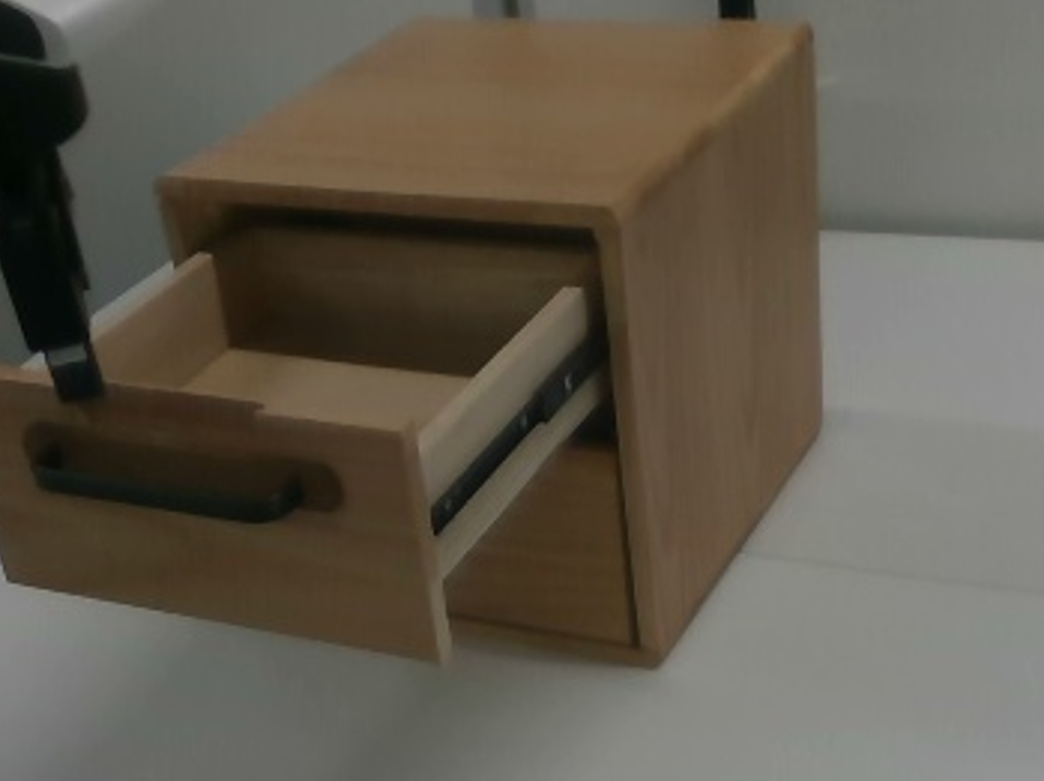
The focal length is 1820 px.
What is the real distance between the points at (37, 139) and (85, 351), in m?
0.099
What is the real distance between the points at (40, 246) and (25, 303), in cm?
2.5
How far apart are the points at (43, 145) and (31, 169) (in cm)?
1.1
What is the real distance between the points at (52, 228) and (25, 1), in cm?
10.0
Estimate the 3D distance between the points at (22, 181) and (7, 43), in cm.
7.8
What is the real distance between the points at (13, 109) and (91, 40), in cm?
6.7
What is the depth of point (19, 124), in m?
0.755
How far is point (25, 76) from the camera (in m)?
0.745
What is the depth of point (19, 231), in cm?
75.5
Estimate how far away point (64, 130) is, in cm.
77.0
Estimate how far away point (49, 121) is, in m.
0.762
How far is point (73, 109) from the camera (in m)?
0.772
